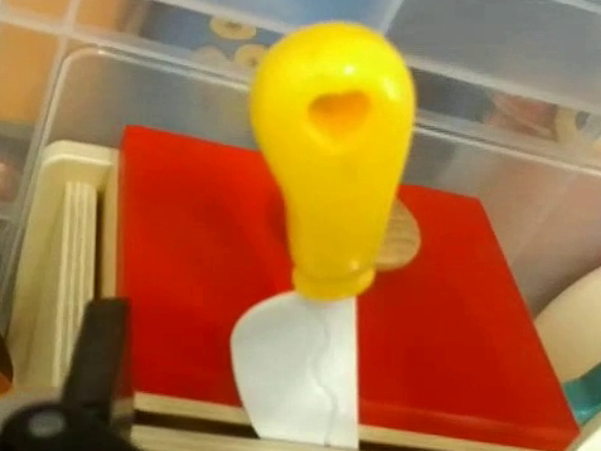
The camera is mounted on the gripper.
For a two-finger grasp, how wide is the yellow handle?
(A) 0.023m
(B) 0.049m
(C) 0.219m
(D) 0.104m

A

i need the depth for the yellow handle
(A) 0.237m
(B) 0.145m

B

